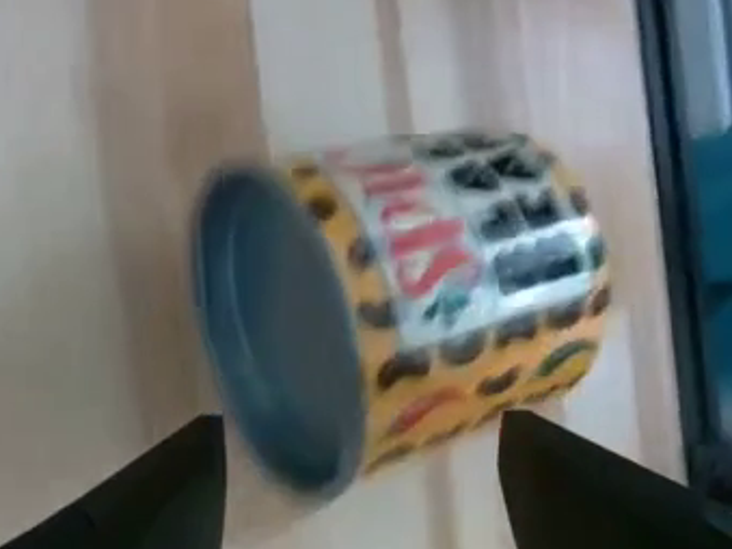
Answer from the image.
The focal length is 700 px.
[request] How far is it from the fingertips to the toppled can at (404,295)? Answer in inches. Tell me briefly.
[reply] 1 in in a straight line.
